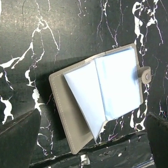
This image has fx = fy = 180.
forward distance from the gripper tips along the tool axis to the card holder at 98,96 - 2.8 in
